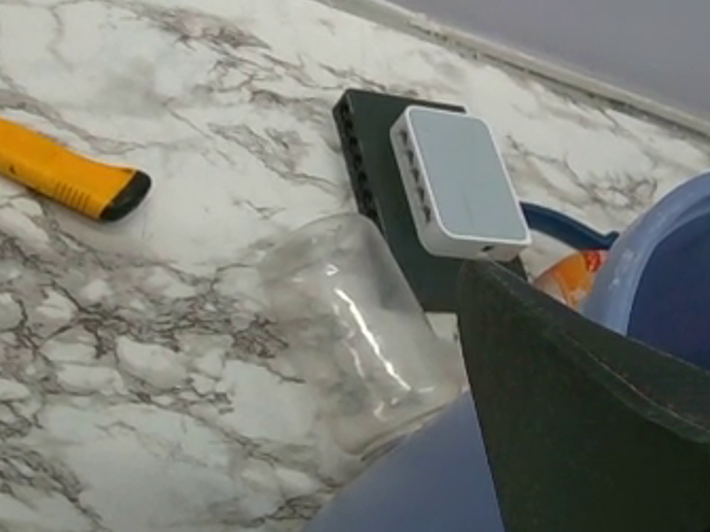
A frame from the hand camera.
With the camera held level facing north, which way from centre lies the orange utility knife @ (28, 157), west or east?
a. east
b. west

b

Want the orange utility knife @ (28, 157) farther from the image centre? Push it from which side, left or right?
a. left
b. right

b

